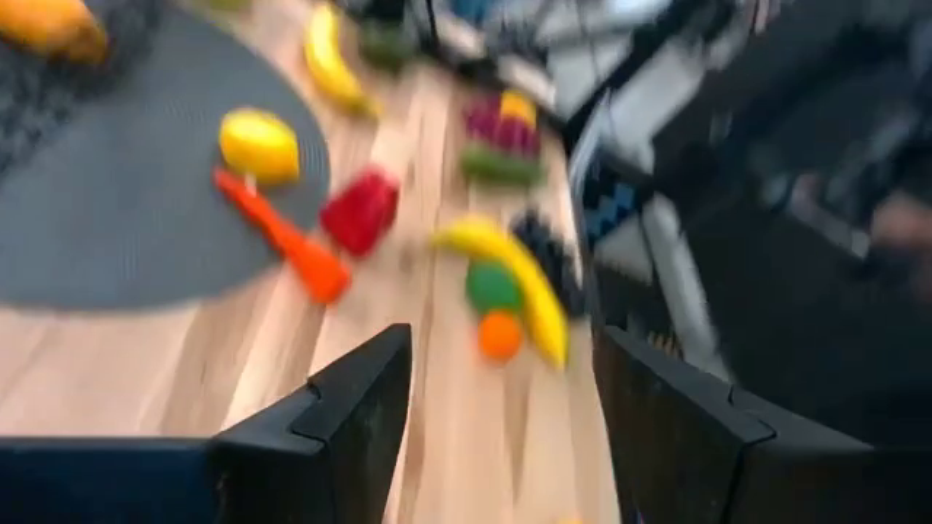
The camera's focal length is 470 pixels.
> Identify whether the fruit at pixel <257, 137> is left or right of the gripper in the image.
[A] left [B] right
A
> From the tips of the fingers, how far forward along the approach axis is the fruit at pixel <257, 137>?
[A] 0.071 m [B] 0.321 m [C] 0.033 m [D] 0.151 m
B
